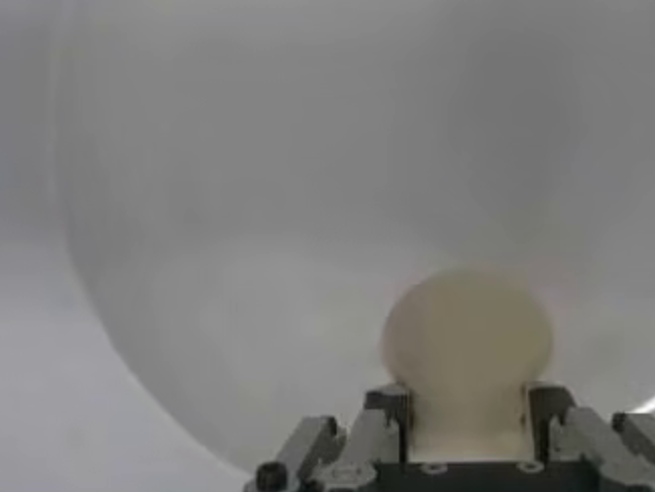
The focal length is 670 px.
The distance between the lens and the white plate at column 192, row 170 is 0.281 metres.
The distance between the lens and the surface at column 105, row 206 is 0.275 metres.
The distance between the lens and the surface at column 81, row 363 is 0.296 metres.
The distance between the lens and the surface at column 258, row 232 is 0.286 metres.
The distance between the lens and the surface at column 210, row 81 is 0.277 metres.
